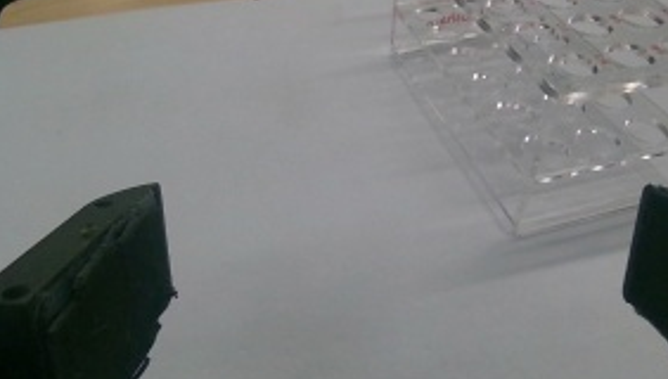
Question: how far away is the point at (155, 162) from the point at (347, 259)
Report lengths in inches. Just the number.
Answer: 4.4

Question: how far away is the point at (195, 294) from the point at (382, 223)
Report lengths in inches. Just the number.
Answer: 3.2

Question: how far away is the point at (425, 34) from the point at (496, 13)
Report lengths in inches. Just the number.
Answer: 2.7

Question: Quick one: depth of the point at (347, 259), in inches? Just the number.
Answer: 8.2

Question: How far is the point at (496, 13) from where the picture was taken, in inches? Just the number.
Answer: 8.2

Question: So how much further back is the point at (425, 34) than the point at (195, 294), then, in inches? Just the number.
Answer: 3.0

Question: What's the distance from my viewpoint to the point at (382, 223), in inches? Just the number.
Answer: 8.7

